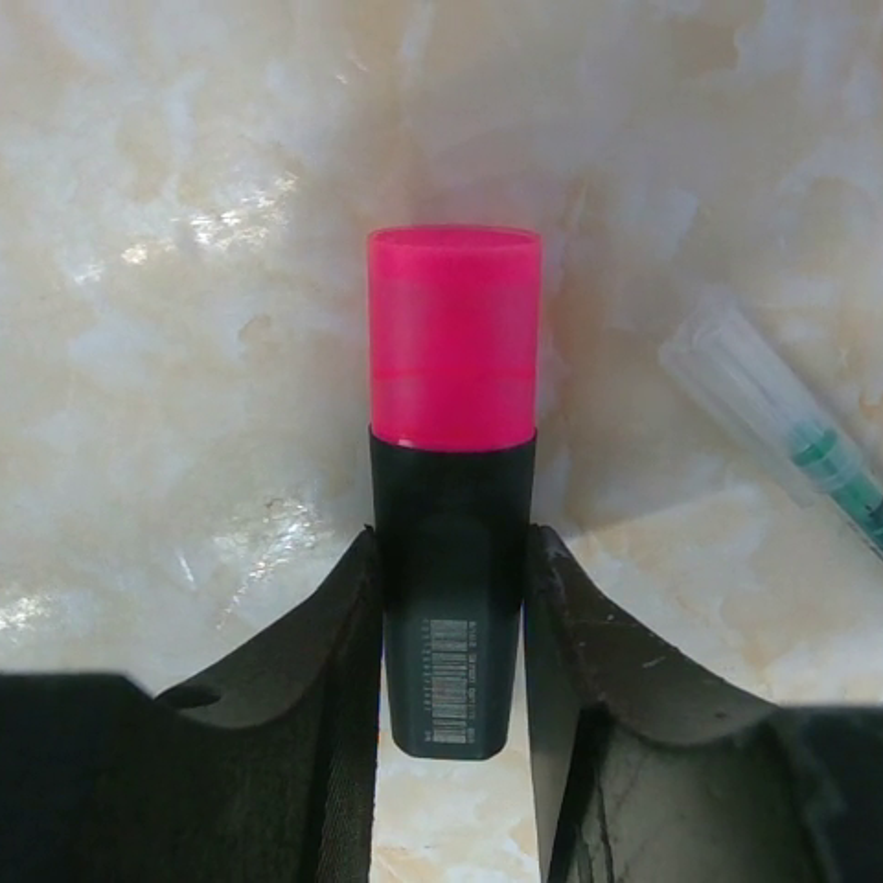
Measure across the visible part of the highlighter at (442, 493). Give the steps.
Physical size: about 2.6 cm
Opposite edges: (374, 493), (530, 493)
Size in the image = 530 - 374 = 156 px
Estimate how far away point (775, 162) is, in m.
0.125
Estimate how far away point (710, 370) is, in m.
0.140
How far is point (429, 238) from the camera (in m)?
0.117
